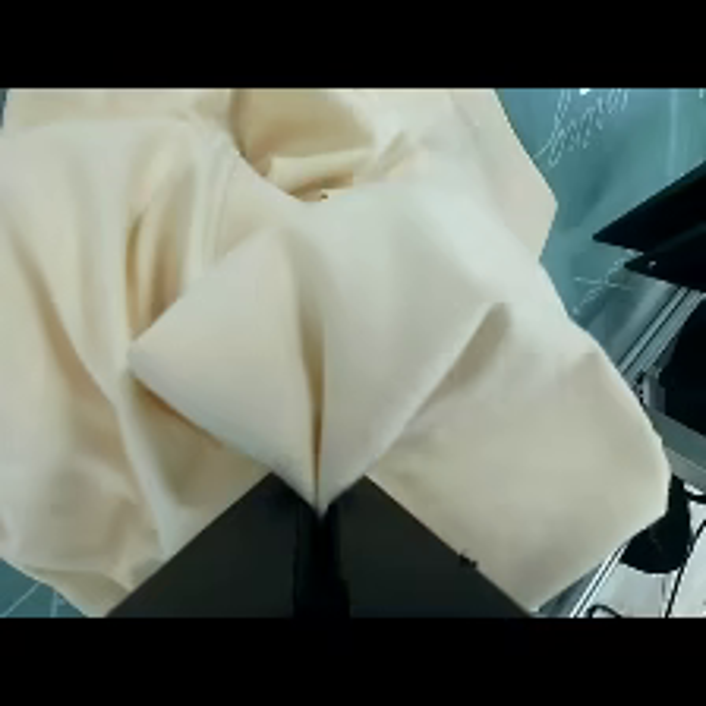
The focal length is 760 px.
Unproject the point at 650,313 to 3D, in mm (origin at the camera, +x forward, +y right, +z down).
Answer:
(546, 232, -37)

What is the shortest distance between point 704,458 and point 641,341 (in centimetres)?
9.5

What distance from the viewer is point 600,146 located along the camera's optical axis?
17.27 inches

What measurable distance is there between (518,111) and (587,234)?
0.361 feet

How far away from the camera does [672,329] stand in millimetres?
552

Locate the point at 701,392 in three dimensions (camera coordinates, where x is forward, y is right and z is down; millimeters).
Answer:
(522, 256, 19)

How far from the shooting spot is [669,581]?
2.282ft

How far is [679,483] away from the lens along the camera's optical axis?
0.583 meters

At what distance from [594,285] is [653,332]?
0.343 feet

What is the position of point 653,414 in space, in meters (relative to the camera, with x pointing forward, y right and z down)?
(0.515, 0.221, 0.034)

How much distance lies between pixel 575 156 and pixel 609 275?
0.097 meters

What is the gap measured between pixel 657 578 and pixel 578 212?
0.394 meters

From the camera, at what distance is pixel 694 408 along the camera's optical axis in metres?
0.519

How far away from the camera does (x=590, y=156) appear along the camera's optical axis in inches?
17.05

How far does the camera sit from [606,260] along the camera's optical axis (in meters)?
0.476

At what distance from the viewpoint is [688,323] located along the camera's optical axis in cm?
55.9

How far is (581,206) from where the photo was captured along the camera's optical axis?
43.8 cm

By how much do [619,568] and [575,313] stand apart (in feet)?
0.835
